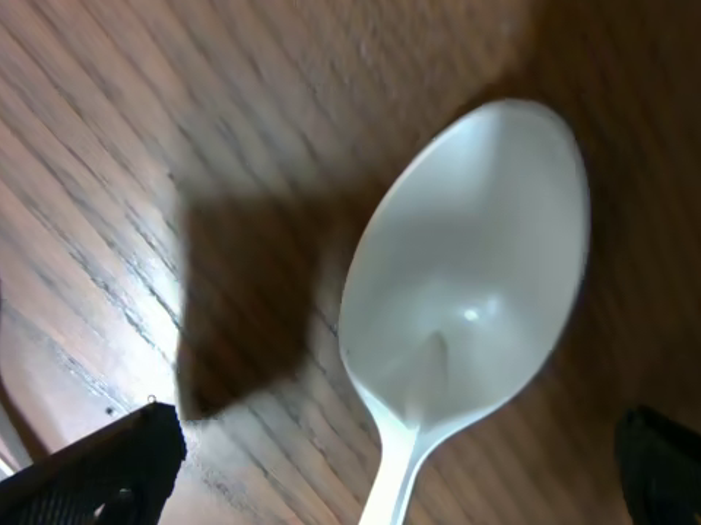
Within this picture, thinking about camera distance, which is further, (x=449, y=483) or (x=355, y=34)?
(x=449, y=483)

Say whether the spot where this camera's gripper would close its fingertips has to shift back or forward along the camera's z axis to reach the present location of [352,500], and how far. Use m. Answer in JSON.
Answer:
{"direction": "forward", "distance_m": 0.017}

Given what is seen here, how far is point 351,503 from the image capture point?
0.113 m

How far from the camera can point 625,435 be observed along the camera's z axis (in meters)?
0.087

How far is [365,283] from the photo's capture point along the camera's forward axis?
0.290ft

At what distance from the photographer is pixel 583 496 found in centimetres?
10.7

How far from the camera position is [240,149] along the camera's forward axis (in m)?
0.086

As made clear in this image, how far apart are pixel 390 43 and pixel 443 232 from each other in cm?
3.3

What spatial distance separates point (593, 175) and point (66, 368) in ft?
0.366

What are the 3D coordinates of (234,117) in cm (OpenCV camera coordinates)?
(-2.0, -2.5, 8.4)

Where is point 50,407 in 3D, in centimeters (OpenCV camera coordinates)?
(-6.4, 3.1, 10.7)

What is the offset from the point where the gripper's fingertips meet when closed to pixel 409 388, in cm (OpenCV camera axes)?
(0.5, -0.8, 0.2)

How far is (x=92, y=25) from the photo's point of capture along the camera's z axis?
0.081 meters

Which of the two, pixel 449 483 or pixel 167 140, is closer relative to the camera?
pixel 167 140

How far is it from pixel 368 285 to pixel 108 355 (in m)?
0.057

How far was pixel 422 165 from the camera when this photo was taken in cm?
7.9

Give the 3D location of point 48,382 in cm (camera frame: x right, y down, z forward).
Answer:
(-6.3, 2.5, 10.5)

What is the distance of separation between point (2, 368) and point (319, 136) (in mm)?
83

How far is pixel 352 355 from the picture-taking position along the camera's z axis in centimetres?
9.5

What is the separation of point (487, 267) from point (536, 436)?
46mm

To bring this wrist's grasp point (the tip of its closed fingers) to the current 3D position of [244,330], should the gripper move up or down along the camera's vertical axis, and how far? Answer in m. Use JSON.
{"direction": "up", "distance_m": 0.020}

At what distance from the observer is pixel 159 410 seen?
3.71 inches

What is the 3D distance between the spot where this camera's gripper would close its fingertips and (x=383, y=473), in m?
0.016

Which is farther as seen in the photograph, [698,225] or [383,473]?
[383,473]

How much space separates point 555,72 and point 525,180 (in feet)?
0.062
